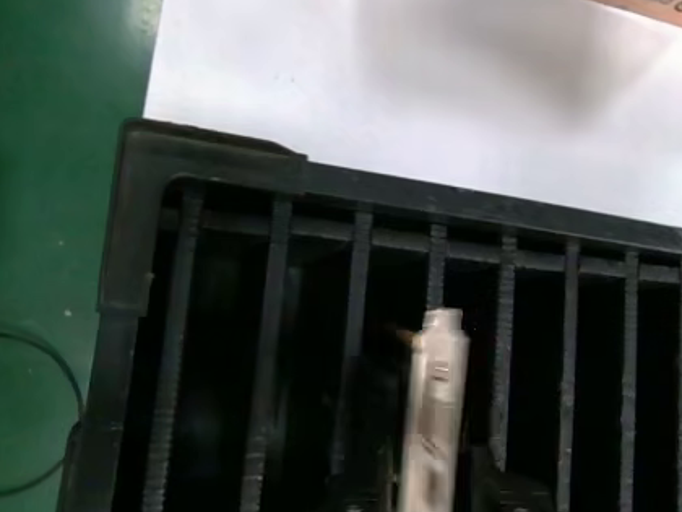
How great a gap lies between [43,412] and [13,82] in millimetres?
522

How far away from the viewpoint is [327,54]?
1.461ft

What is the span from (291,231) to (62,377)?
0.883 m

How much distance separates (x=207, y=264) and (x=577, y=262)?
19.5 centimetres

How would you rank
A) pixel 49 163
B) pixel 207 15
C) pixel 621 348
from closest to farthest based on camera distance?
pixel 621 348 → pixel 207 15 → pixel 49 163

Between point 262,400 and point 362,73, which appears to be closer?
point 262,400

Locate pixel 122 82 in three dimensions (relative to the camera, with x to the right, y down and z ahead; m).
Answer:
(-0.364, -0.292, 1.087)

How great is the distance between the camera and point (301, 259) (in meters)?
0.337

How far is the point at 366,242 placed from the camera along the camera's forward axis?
30.5cm

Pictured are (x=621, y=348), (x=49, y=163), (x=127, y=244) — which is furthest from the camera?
(x=49, y=163)

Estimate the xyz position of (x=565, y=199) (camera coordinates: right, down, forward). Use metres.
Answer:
(0.176, -0.044, 0.483)

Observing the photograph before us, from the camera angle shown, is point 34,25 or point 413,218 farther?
point 34,25

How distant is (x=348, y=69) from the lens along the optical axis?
17.65 inches

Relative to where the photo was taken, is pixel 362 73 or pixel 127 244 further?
pixel 362 73

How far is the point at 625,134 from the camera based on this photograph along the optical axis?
19.75 inches

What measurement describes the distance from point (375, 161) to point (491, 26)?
0.148 meters

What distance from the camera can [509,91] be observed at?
1.570 feet

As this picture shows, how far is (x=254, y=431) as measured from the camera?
0.280 m

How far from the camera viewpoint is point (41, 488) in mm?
1036

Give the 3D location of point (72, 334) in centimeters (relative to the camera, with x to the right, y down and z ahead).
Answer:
(-42.2, 12.2, 105.0)

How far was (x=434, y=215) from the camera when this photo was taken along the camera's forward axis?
297 mm

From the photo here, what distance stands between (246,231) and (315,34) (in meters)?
0.209

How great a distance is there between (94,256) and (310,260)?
822 millimetres
